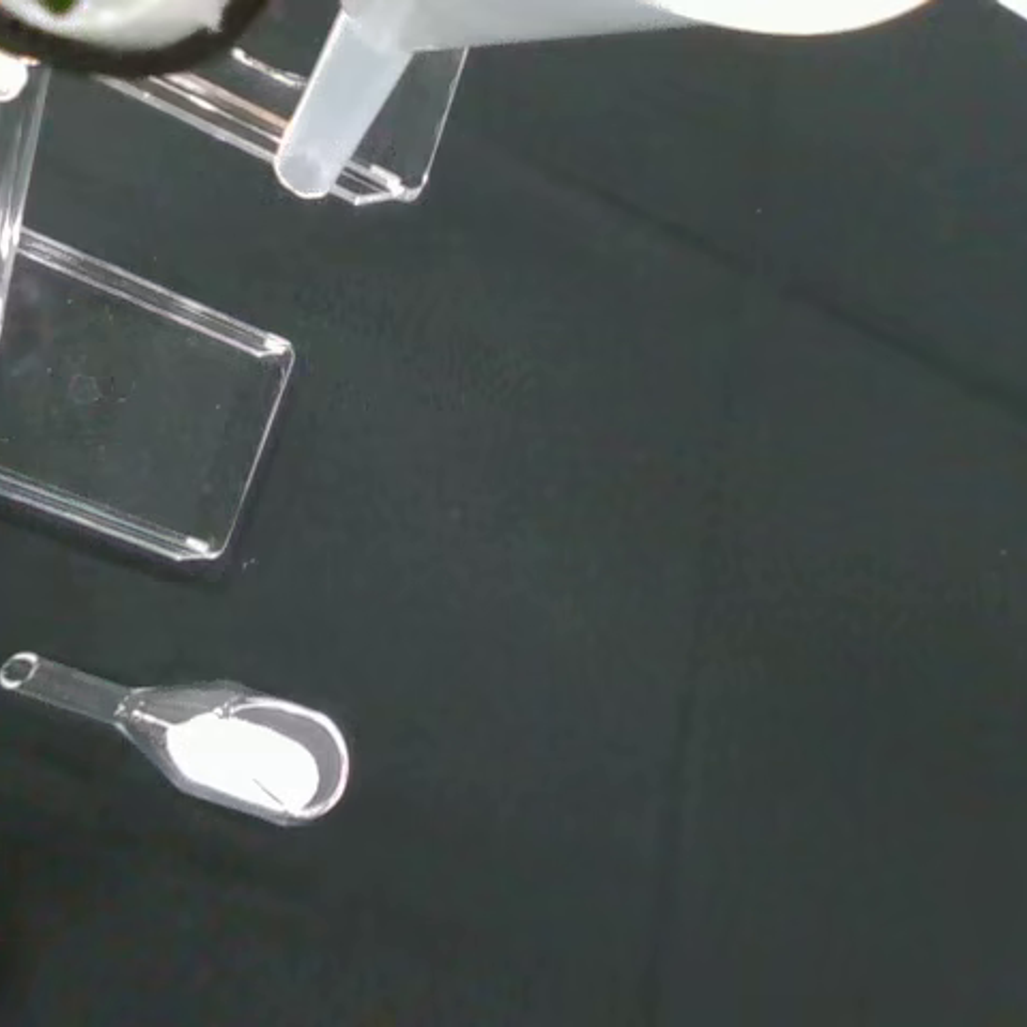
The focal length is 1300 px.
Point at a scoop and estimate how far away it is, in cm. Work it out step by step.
Position in the image: (202, 741)
Edges: (0, 668), (347, 784)
Span in pixels = sqrt((347 - 0)^2 + (784 - 668)^2) = 366 px
Physical span ≈ 11.0 cm
Distance = focal length * physical span / span in pixels = 1300 * 11.0 / 366 = 39.1 cm
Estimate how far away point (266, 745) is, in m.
0.41
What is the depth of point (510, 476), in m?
0.52
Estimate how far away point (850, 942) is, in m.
0.49
